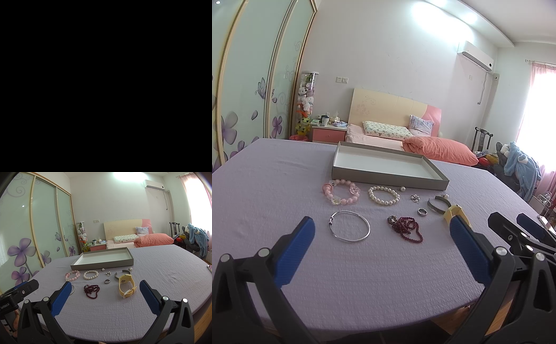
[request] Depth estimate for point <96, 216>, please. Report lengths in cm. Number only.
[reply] 219.3
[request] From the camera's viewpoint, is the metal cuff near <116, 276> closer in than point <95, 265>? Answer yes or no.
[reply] Yes
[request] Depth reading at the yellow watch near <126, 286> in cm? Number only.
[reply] 26.0
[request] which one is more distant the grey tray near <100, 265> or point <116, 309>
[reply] grey tray near <100, 265>
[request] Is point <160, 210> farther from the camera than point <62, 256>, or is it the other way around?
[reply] point <160, 210>
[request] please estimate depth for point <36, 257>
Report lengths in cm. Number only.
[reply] 82.0
